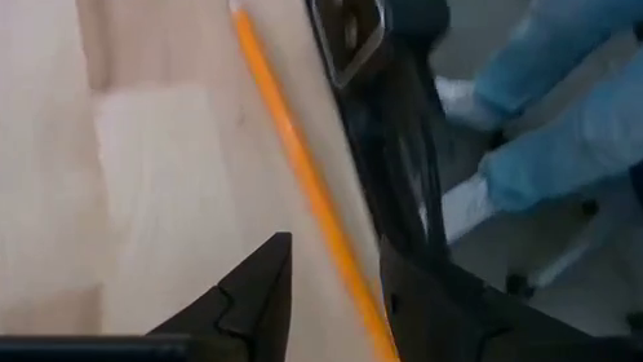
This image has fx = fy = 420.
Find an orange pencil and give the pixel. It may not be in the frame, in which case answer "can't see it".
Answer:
(309,190)
